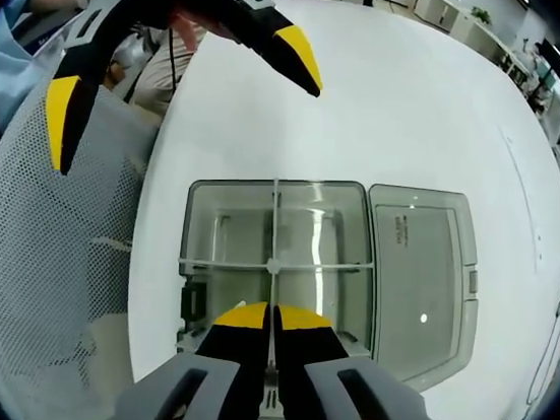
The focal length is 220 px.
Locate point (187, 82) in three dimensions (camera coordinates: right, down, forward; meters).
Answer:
(-0.123, -0.173, 0.234)

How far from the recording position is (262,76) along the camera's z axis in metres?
0.230

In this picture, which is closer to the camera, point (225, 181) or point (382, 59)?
point (225, 181)

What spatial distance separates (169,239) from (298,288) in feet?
0.375

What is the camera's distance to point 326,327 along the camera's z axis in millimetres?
79

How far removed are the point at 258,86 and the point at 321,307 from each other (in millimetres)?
239

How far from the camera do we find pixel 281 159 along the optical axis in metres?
0.188

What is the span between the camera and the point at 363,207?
0.132m

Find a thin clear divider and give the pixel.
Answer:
(273,350)

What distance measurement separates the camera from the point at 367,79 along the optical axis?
230mm

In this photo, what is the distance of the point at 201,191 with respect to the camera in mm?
132

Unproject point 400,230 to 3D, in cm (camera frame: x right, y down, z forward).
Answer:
(8.8, 1.5, 13.9)

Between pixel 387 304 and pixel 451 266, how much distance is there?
0.072m

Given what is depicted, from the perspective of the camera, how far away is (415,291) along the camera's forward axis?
0.126m

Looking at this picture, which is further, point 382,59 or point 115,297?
point 382,59

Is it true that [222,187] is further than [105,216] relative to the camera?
No

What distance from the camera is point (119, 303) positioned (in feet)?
0.563

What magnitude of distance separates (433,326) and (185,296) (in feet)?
0.593
